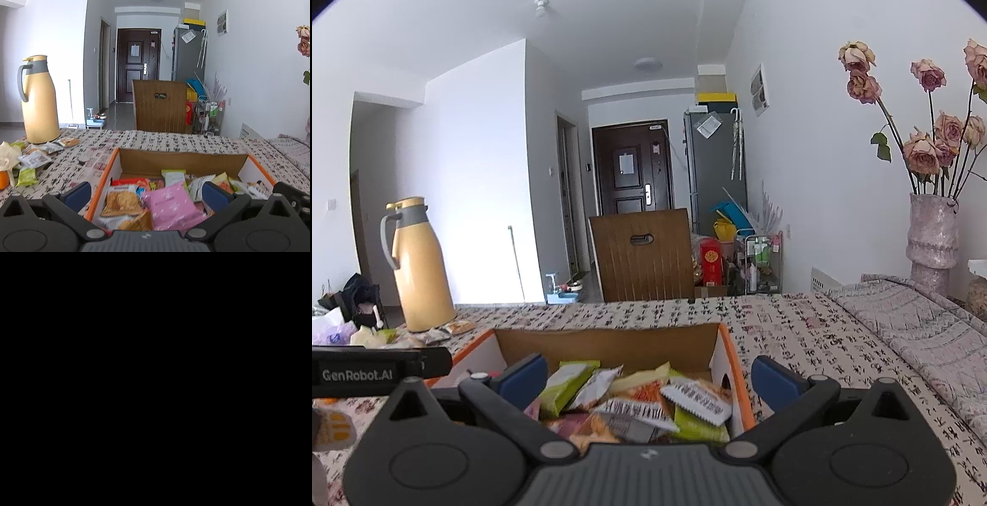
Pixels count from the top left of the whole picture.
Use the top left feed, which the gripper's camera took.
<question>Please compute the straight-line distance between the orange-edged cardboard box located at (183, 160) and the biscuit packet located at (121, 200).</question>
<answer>183mm</answer>
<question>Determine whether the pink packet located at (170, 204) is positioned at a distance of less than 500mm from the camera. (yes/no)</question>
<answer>Yes</answer>
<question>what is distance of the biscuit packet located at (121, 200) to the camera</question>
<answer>259mm</answer>
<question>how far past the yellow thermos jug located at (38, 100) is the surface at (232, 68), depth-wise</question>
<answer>1292mm</answer>
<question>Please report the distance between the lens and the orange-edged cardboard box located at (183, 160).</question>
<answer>391mm</answer>
